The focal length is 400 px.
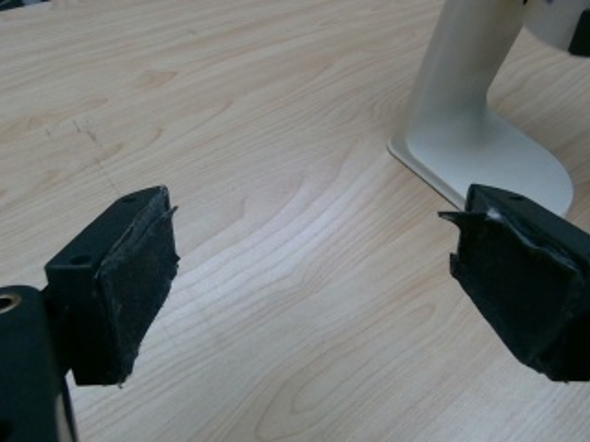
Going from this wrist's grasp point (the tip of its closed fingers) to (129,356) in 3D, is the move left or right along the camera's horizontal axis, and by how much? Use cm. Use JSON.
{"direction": "left", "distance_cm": 3.6}

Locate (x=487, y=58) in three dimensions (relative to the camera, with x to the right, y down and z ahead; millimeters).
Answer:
(137, -116, 284)

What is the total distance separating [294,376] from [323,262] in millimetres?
73

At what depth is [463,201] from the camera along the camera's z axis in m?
0.282

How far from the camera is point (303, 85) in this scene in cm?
36.2

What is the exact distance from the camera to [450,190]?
0.288 m

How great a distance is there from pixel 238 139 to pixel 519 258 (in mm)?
257

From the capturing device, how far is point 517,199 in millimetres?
96

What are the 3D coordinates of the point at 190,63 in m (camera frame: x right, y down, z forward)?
(-0.096, -0.146, 0.368)

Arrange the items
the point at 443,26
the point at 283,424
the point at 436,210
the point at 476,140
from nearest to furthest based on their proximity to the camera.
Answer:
the point at 283,424, the point at 443,26, the point at 436,210, the point at 476,140

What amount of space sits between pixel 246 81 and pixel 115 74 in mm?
115

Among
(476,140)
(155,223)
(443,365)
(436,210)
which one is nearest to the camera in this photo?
(155,223)

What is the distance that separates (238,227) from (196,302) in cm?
5.8

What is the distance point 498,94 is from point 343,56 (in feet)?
0.499

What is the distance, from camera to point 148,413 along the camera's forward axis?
7.60 inches

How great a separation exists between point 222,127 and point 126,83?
0.101 m

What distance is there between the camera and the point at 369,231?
0.889 feet

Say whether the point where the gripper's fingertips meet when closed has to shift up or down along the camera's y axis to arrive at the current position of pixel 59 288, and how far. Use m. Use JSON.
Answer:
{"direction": "down", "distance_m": 0.016}

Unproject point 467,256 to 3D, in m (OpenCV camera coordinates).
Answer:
(0.044, 0.009, 0.102)

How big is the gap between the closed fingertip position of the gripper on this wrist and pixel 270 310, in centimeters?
13.6

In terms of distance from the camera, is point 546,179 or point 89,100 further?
point 89,100

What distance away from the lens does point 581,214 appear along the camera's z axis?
0.297 metres

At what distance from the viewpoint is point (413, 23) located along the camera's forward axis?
17.74 inches

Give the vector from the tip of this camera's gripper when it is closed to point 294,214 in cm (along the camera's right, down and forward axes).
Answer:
(-0.4, 0.0, 16.5)

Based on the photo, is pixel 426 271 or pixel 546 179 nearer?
pixel 426 271

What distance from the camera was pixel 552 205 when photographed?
0.286 meters

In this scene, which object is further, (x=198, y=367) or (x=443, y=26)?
(x=443, y=26)
